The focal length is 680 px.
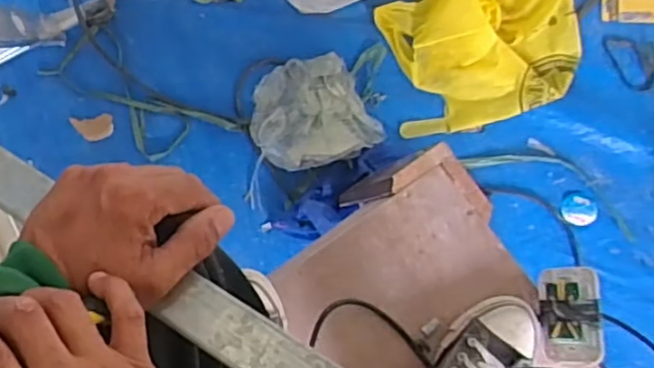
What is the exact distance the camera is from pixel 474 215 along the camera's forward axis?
925 mm

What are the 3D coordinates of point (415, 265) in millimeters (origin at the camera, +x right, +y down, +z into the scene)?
(103, 101, 921)

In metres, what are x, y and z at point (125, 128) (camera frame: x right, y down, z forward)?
(-0.451, -0.122, 1.463)

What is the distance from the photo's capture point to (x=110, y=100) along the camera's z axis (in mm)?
1458

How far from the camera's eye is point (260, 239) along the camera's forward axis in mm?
1482

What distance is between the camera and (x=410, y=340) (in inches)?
35.88

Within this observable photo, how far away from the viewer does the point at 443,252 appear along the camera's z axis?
92.4cm

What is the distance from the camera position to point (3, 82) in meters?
1.413

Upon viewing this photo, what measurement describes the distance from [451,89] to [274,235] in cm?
47.2

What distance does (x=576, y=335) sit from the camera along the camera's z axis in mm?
874

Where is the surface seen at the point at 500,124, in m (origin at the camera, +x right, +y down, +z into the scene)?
(0.340, -0.127, 1.520)

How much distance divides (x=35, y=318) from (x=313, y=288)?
23.83 inches

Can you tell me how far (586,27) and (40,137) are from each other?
1.203 meters

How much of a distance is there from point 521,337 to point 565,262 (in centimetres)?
66.8

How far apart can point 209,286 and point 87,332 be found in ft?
0.329

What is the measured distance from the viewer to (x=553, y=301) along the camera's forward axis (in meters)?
0.893

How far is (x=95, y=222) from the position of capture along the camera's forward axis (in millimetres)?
399
